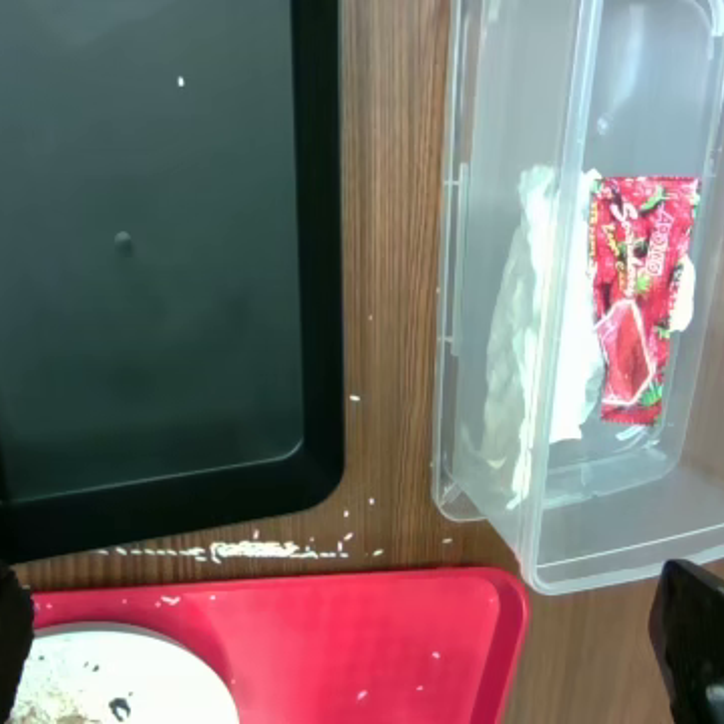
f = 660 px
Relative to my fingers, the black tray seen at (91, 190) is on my left.
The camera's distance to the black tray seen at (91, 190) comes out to 28.6 cm.
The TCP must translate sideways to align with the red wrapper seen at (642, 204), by 15.5 cm right.
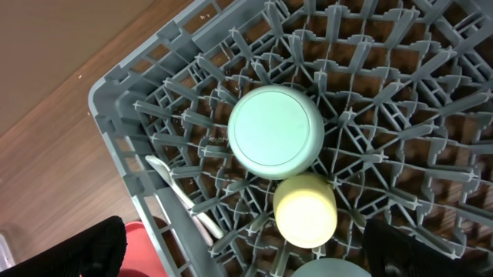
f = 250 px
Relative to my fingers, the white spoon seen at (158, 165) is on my left.
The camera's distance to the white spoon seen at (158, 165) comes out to 35.6 cm.
